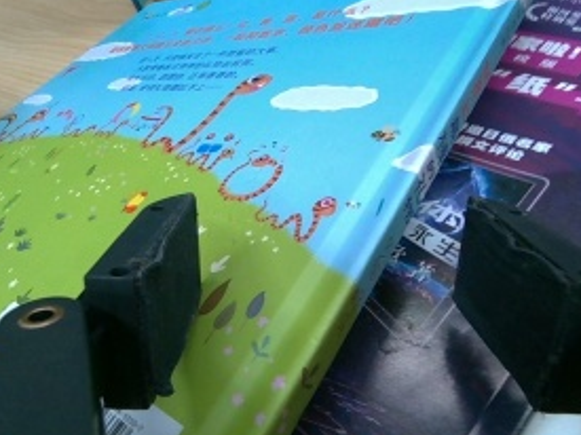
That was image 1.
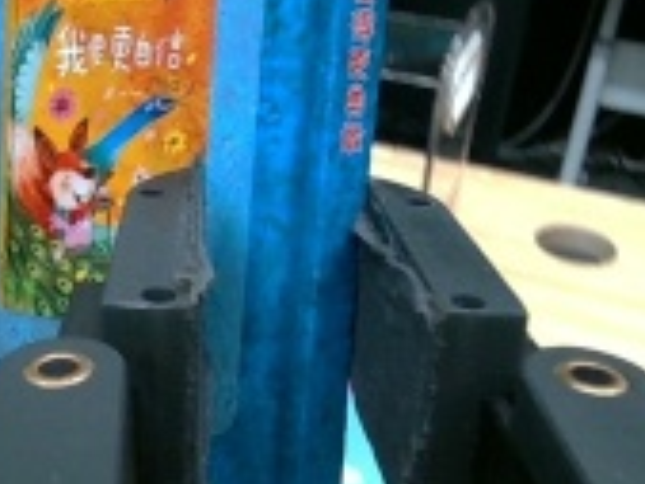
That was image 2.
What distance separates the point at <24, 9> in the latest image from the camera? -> The depth of the point at <24, 9> in the latest image is 11.6 cm.
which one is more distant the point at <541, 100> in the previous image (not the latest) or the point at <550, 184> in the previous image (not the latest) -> Out of the point at <541, 100> in the previous image (not the latest) and the point at <550, 184> in the previous image (not the latest), the one further from the camera is the point at <541, 100> in the previous image (not the latest).
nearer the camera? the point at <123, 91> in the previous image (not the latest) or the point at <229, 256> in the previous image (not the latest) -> Of the point at <123, 91> in the previous image (not the latest) and the point at <229, 256> in the previous image (not the latest), the shallower in depth is the point at <229, 256> in the previous image (not the latest).
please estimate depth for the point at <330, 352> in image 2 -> Measured from the camera, the point at <330, 352> in image 2 is 9.4 cm away.
